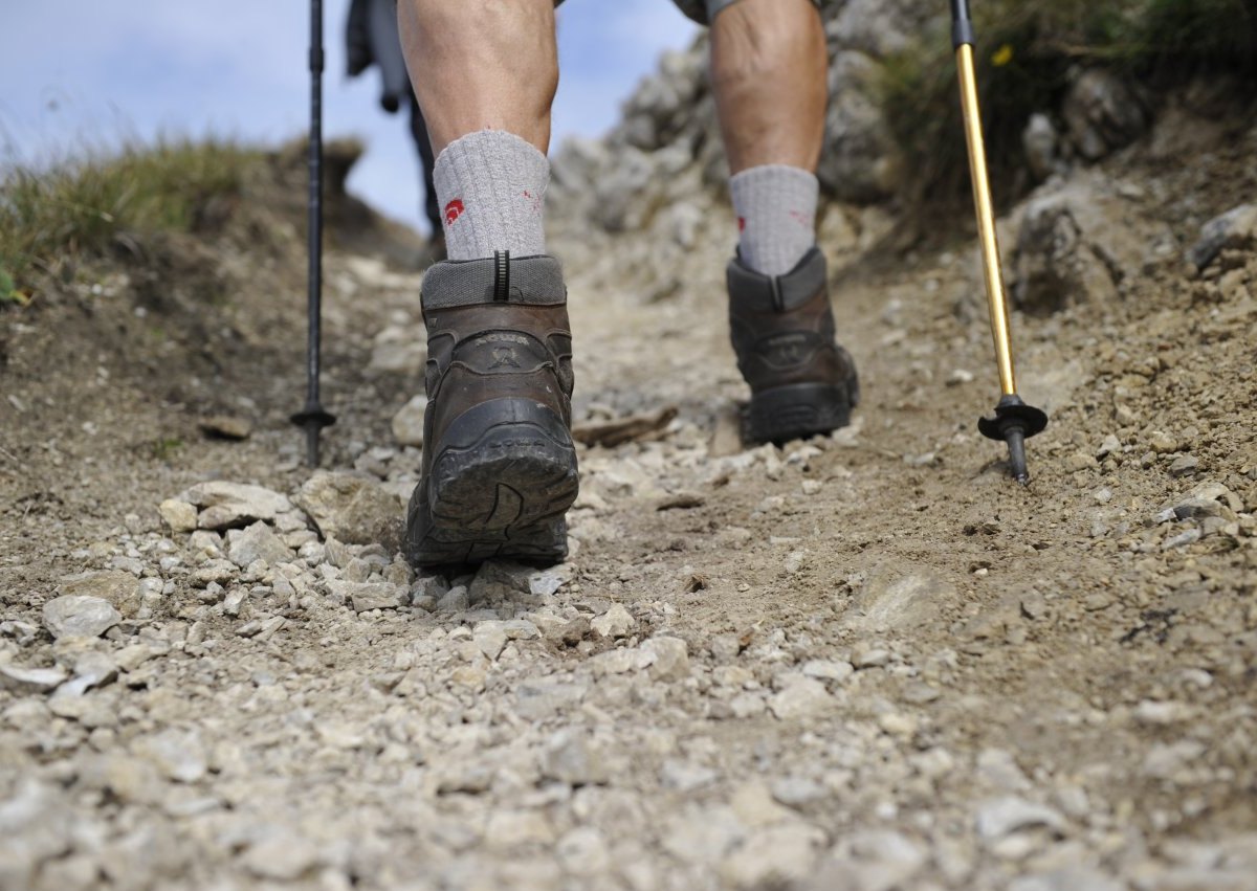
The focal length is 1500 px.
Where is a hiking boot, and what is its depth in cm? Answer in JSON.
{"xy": [494, 415], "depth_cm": 106.3}
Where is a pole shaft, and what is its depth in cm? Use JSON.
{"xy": [983, 215], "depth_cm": 132.4}
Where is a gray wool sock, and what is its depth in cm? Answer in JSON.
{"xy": [491, 195], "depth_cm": 112.0}
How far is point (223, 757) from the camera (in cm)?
91.8
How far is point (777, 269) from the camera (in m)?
1.46
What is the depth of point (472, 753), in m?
0.94
